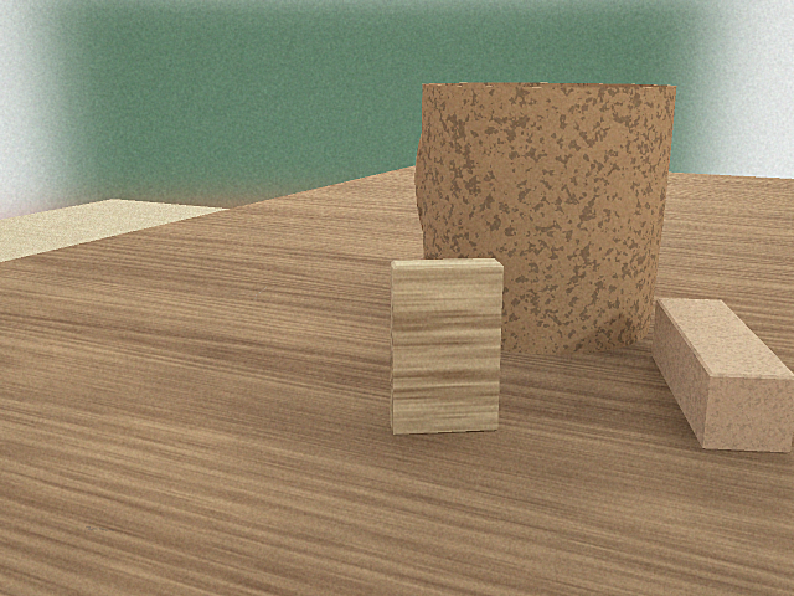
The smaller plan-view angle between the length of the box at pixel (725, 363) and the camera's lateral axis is 84 degrees.
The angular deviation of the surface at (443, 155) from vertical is 1 degree.
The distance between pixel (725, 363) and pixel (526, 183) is 0.098 meters.
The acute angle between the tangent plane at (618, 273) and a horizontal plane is 88 degrees.
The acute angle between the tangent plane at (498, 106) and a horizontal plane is 90 degrees.
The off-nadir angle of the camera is 75 degrees.
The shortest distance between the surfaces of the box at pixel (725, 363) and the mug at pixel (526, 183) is 0.013 meters.
